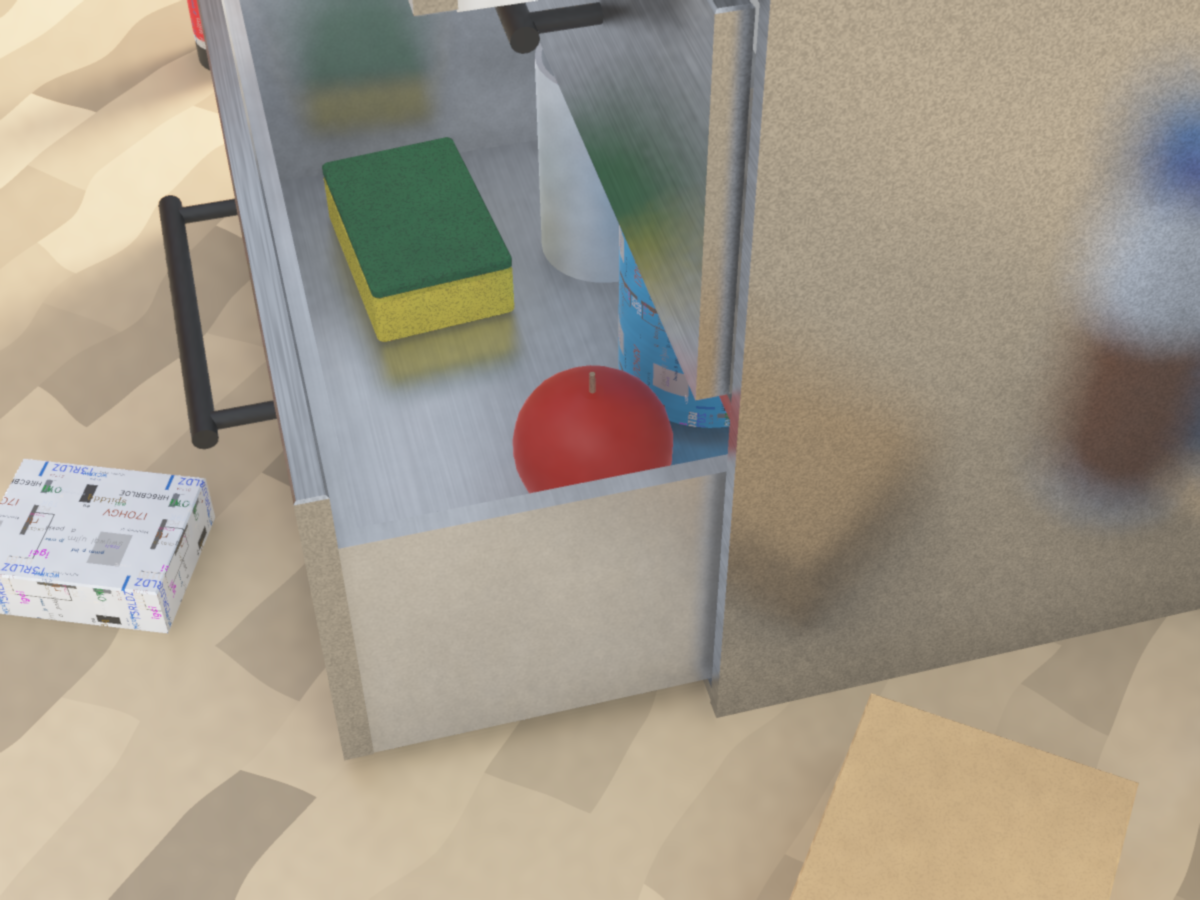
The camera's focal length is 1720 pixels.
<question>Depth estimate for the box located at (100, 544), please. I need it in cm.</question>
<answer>73.7 centimeters.</answer>
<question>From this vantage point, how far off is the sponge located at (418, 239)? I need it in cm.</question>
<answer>84.9 centimeters.</answer>
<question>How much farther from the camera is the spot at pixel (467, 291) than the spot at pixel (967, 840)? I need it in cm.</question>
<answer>22.6 centimeters.</answer>
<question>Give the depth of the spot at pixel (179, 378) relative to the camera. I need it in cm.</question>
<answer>84.8 centimeters.</answer>
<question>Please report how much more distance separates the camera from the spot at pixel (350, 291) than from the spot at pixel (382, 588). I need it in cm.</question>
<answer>25.9 centimeters.</answer>
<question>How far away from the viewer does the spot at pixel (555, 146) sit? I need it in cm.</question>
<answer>83.0 centimeters.</answer>
